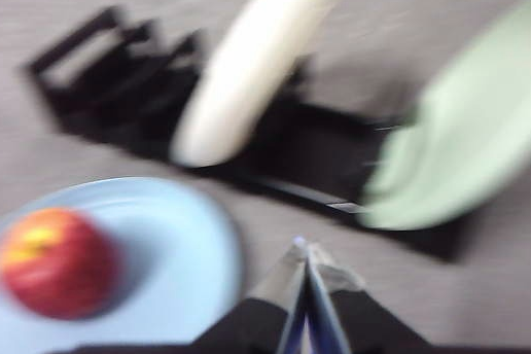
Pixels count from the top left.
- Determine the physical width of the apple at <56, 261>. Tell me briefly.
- The true width of the apple at <56, 261> is 7.8 cm.
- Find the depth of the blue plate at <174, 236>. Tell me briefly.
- The estimated depth of the blue plate at <174, 236> from the camera is 36.5 cm.
